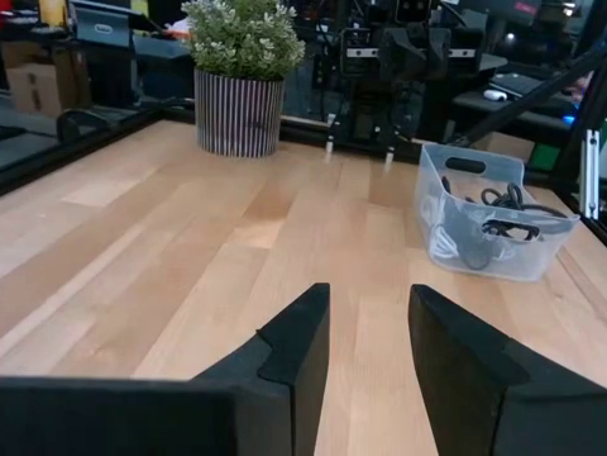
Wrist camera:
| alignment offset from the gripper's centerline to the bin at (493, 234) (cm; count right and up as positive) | [+15, -9] |
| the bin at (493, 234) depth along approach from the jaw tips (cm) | 28 |
